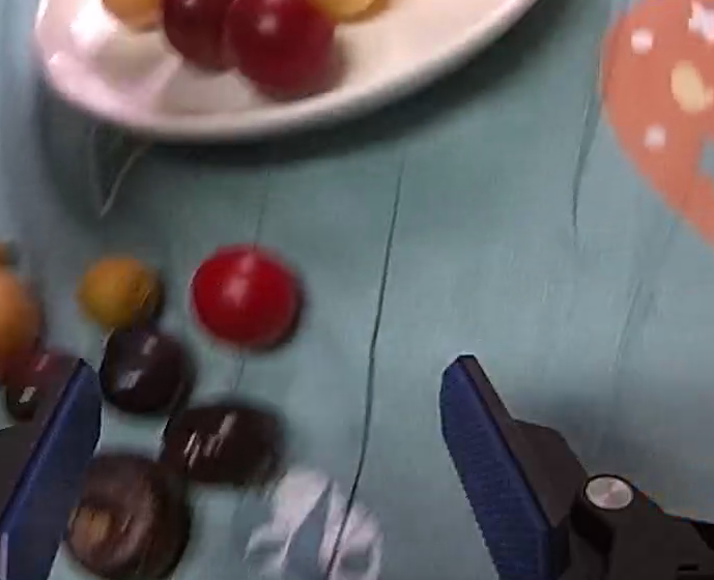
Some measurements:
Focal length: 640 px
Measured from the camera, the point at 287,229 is 20.4 cm away.
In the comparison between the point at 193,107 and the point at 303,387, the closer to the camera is the point at 303,387.
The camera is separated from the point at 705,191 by 17.3 cm.
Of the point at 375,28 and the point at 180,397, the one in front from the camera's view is the point at 180,397.
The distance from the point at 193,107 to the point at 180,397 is 11.2 cm.
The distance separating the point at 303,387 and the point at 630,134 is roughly 12.9 cm.
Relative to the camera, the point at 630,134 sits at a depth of 18.6 cm.
